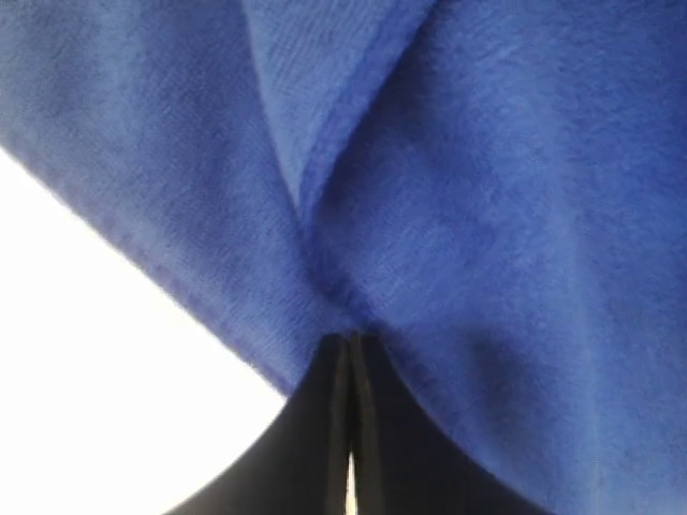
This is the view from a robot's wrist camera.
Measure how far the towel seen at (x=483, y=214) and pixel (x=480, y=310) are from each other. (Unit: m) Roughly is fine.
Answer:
0.02m
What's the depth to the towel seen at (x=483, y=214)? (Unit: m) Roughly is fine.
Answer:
0.10m
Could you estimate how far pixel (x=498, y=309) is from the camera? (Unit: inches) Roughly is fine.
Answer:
4in
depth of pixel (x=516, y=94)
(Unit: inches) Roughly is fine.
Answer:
4in
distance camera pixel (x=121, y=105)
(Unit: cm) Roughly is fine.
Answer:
10cm
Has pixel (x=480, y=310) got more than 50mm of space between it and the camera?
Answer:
Yes
